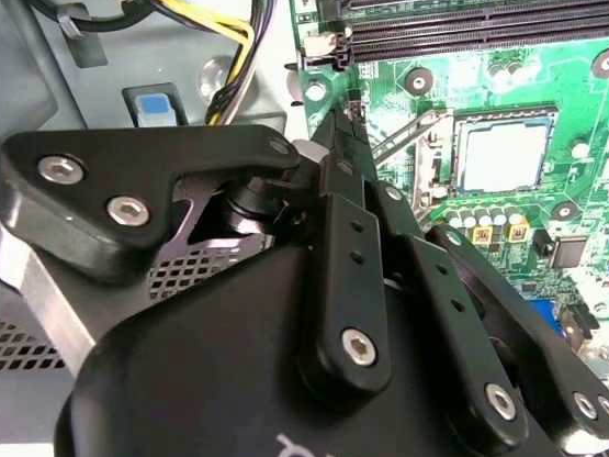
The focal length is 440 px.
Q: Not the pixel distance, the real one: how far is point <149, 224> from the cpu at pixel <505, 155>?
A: approx. 17.1 cm
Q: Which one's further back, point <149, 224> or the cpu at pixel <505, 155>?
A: the cpu at pixel <505, 155>
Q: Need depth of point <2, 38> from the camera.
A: approx. 16.4 cm
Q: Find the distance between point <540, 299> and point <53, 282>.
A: approx. 26.7 cm
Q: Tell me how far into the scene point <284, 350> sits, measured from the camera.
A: approx. 7.0 cm
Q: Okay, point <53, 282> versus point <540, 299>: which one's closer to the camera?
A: point <53, 282>
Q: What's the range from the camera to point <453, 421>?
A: approx. 7.2 cm
